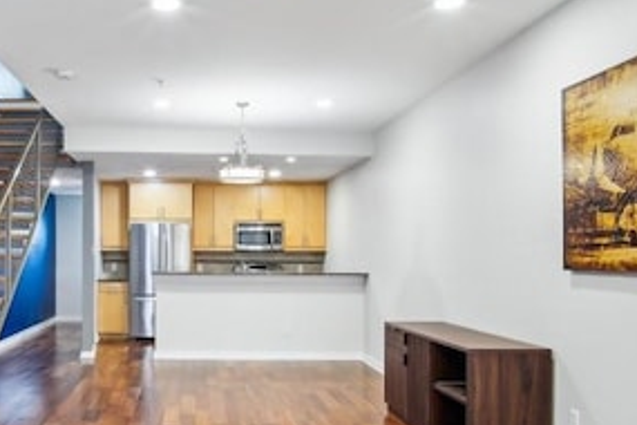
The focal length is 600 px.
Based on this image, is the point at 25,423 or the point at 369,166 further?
the point at 369,166

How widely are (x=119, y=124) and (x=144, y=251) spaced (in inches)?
113

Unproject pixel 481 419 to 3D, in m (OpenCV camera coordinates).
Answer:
(0.86, 1.17, 3.56)

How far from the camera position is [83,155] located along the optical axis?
6.29m

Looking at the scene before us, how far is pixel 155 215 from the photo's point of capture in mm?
8645

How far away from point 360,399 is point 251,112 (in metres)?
2.82

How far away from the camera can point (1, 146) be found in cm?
651

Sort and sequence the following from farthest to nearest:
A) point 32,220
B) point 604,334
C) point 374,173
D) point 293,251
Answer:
1. point 293,251
2. point 374,173
3. point 32,220
4. point 604,334

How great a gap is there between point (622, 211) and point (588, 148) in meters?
0.41

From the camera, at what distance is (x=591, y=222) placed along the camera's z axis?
340cm

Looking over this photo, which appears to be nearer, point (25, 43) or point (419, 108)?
point (25, 43)

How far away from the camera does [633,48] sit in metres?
3.27

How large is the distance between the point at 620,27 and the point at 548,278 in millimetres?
1307

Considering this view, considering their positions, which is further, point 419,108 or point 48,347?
point 48,347

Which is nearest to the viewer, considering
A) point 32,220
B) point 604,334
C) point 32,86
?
point 604,334

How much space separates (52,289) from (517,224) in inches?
333

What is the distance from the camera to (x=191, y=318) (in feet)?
23.1

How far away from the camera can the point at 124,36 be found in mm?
3741

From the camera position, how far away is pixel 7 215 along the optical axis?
4.59 metres

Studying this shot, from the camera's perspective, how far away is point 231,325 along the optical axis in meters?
7.10

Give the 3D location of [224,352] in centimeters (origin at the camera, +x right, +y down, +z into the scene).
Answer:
(-116, 170, 705)

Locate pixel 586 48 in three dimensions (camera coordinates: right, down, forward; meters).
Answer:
(1.29, -0.81, 3.59)

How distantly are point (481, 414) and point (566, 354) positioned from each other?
1.78 feet
